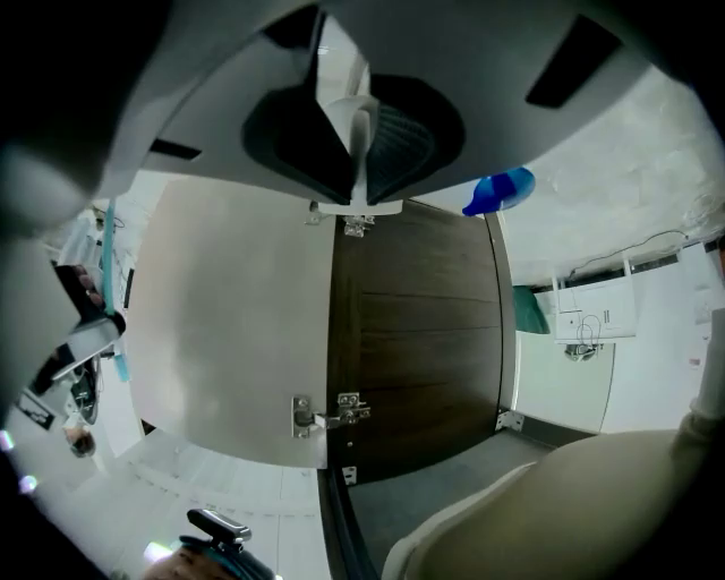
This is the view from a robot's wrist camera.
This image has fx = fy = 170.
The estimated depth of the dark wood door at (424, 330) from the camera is 27.1 cm.
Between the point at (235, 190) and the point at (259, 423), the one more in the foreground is the point at (259, 423).
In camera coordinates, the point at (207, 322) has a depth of 17.6 cm.
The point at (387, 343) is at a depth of 25.1 cm.
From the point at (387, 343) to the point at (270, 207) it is 26.9 cm.
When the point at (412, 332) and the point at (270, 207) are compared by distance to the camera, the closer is the point at (270, 207).
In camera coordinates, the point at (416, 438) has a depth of 23.4 cm.
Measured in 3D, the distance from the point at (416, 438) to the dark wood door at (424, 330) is 19.8 cm.
